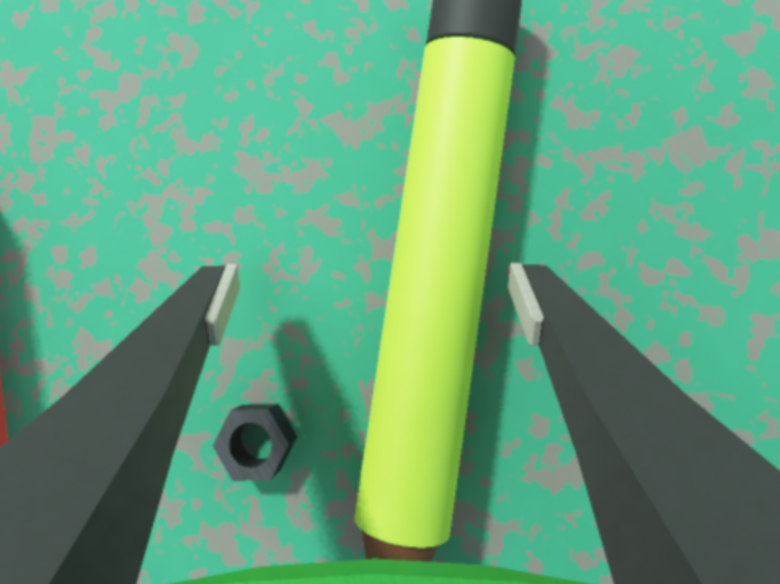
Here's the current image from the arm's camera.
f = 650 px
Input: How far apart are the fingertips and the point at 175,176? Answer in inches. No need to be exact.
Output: 2 inches
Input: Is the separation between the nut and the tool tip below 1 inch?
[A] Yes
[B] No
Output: B
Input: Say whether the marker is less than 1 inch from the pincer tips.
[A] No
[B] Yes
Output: B
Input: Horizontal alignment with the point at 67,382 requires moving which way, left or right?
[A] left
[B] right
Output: A
